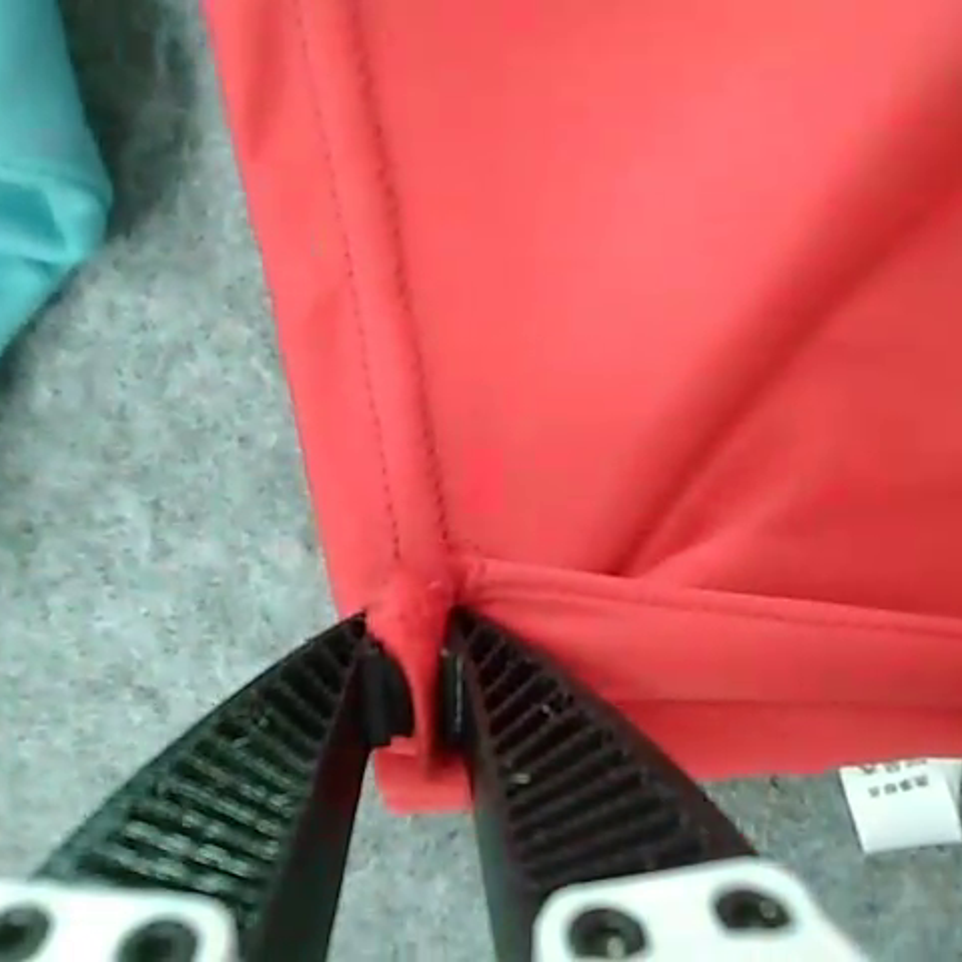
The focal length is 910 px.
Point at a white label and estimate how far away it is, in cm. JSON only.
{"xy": [902, 792], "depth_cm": 13.2}
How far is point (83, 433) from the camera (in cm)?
13.5
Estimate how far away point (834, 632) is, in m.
0.12
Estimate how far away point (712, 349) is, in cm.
12.1
